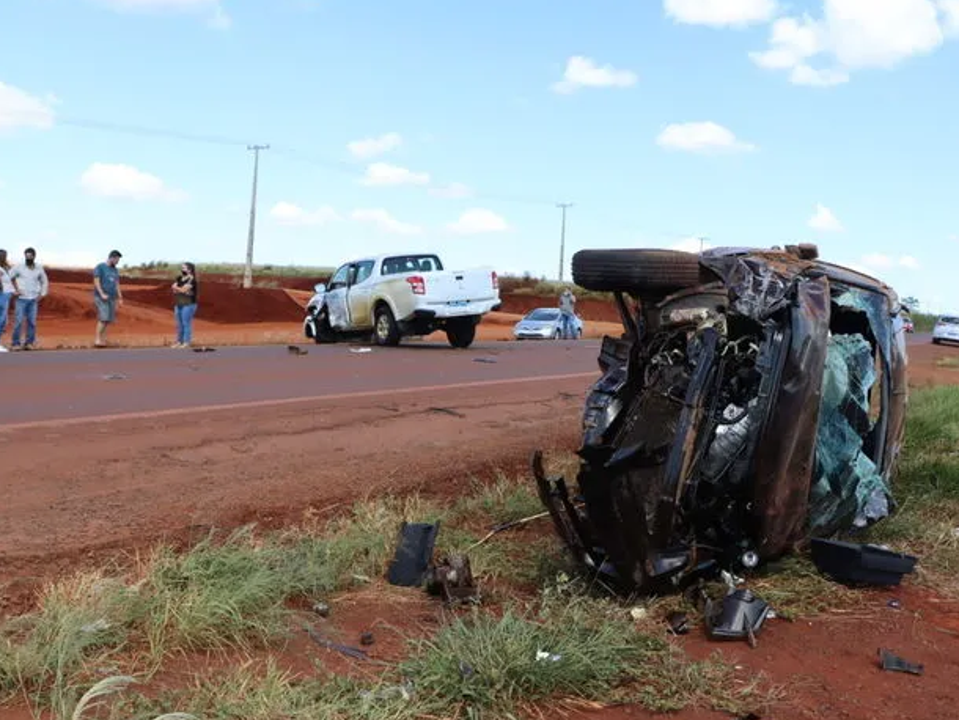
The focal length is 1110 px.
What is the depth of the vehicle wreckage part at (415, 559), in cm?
565.2
